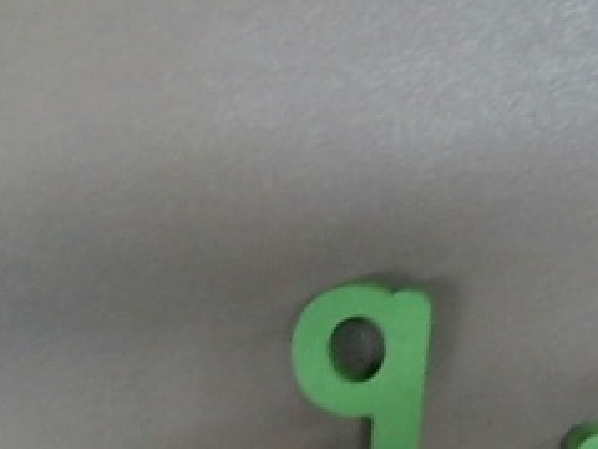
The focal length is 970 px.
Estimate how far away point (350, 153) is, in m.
0.176
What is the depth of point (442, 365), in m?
0.181
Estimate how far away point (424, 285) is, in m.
0.179
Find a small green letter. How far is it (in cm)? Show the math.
Pixel: (387, 395)
Edges: (295, 368), (424, 379)
Apparent size = sqrt((424 - 295)^2 + (379 - 368)^2) = 129 px
True size: about 2.4 cm
Depth = focal length * true size / apparent size = 970 * 2.4 / 129 = 18.0 cm
